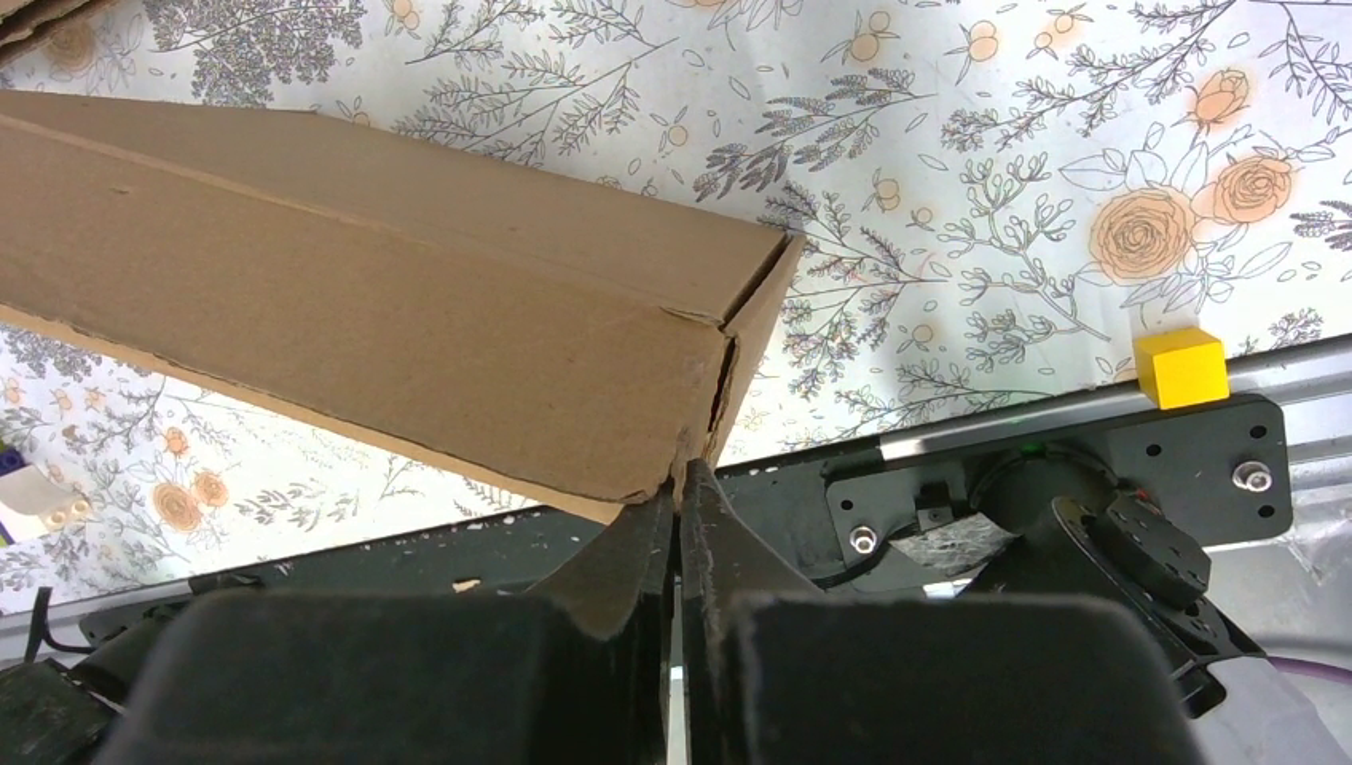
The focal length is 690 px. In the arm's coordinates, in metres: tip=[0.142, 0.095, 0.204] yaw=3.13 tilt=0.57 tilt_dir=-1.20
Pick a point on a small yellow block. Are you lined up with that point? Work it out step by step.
Small yellow block: pixel (1180, 357)
Where the gripper would land: (780, 288)
Error right in the image ~ 0.168 m
Error up in the image ~ -0.017 m
Image right, in the arm's axes = (cos(yaw), sin(yaw)) = (cos(3.13), sin(3.13)) = (-1.000, 0.012)
Image up, in the arm's axes = (-sin(yaw), cos(yaw)) = (-0.012, -1.000)
Move = error right * image right + error up * image up = 0.168 * (-1.000, 0.012) + (-0.017) * (-0.012, -1.000) = (-0.168, 0.019) m
New position = tip + move = (0.142, 0.095) + (-0.168, 0.019) = (-0.026, 0.114) m
Distance to move = sqrt((-0.168)**2 + 0.019**2) = 0.169 m
Lined up (within 0.02 m)? 0.169 >= 0.02, so no
